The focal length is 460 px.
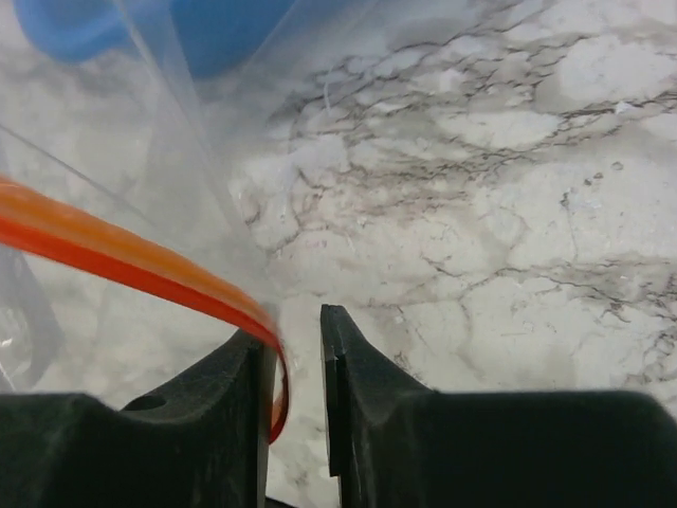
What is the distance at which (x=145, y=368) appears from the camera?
1.220 feet

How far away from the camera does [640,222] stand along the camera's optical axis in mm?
285

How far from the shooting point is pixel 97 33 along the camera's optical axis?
24.3 cm

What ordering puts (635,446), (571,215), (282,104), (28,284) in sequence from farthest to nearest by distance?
(28,284) > (282,104) > (571,215) > (635,446)

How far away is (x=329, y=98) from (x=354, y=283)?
13.7 cm

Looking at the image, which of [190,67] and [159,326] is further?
[159,326]

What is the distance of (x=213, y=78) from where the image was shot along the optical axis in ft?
1.203

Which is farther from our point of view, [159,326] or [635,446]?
[159,326]

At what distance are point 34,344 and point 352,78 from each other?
0.363 meters

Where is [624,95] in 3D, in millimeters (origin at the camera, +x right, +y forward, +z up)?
(178, 290, 99)

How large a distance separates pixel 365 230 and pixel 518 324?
11.9cm

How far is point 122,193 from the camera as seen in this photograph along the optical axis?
1.263 ft

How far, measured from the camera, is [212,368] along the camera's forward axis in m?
0.091

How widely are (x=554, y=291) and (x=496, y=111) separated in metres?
0.124

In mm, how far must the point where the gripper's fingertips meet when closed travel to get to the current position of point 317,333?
190

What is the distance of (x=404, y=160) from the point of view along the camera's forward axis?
32.4 cm

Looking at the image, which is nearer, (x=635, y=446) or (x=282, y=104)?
(x=635, y=446)

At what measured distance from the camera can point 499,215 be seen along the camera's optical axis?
1.004 ft

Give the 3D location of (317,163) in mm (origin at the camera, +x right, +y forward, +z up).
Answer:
(-16, 341, 67)

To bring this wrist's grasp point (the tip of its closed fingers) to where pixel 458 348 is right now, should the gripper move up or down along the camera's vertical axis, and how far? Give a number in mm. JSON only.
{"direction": "down", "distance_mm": 44}

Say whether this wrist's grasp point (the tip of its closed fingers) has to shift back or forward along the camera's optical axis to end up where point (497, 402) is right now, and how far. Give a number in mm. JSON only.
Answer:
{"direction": "back", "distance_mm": 112}

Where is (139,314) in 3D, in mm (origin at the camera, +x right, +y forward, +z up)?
(-167, 375, -51)

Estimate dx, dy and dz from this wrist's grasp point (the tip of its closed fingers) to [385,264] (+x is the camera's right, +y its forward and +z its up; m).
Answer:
(0.045, 0.175, 0.012)

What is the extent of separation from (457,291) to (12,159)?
0.420 m

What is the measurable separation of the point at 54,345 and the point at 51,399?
42.8 cm

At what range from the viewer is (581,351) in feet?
0.951

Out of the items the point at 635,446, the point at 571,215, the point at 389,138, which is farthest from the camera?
the point at 389,138
